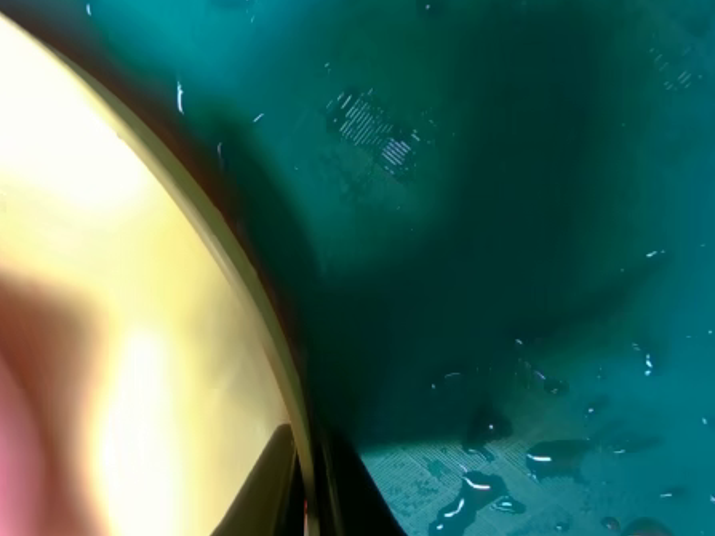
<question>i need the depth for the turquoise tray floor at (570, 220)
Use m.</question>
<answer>0.079 m</answer>
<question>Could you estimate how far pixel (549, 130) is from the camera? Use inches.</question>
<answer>3.0 in</answer>
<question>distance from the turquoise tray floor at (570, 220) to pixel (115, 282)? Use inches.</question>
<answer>3.1 in</answer>
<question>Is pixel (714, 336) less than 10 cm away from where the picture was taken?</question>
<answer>yes</answer>
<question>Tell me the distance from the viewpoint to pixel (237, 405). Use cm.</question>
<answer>9.8 cm</answer>
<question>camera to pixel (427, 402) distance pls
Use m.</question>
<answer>0.092 m</answer>
